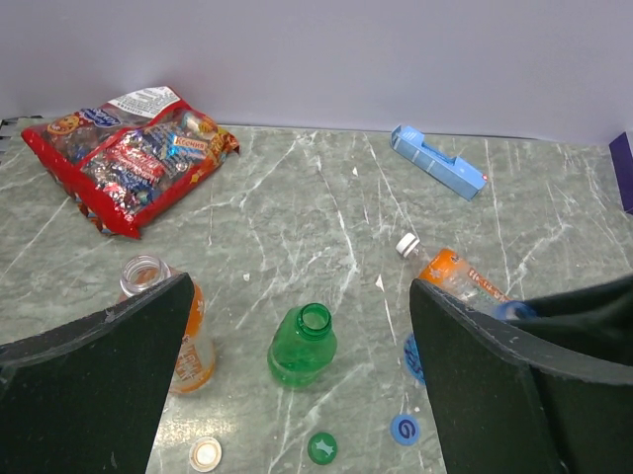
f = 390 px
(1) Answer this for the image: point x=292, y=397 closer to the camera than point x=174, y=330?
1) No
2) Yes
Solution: 1
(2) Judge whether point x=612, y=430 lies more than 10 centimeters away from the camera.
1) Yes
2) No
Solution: 2
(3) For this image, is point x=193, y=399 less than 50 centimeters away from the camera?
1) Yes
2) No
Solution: 1
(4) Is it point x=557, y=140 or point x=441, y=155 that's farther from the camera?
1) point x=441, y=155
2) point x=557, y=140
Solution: 2
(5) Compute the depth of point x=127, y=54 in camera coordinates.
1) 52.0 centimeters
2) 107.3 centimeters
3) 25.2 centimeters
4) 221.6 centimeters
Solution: 1
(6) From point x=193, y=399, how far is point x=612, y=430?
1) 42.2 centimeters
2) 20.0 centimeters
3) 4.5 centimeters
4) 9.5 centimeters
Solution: 1
